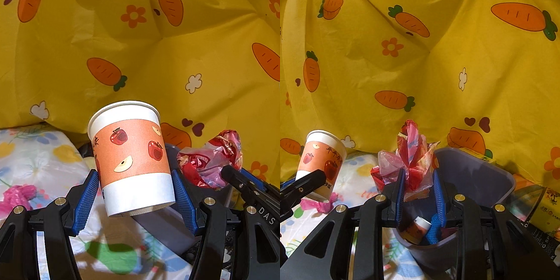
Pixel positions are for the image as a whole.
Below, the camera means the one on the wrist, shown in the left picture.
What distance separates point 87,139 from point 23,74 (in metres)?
0.35

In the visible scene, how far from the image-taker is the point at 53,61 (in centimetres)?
32.8

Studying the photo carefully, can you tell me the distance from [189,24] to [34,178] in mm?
602

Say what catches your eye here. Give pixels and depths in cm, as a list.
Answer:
- apple cup (132,158): 9.9 cm

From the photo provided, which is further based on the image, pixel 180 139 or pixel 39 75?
pixel 180 139

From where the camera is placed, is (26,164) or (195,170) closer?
(195,170)

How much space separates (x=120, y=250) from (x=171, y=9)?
60.9 centimetres

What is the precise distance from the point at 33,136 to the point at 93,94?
24.5 cm

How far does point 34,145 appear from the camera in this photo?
1.056 feet

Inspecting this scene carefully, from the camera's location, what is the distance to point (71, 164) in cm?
32.8

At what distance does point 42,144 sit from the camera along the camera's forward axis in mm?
336

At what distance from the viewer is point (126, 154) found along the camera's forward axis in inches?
3.92

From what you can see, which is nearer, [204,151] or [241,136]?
[204,151]

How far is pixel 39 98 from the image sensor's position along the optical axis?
12.49 inches

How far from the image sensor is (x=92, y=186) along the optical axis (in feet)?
0.32

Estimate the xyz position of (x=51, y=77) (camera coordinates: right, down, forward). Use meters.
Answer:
(-0.244, -0.171, 0.344)

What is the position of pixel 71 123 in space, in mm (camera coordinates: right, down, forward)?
(-225, -52, 458)

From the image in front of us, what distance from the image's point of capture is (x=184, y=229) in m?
0.19
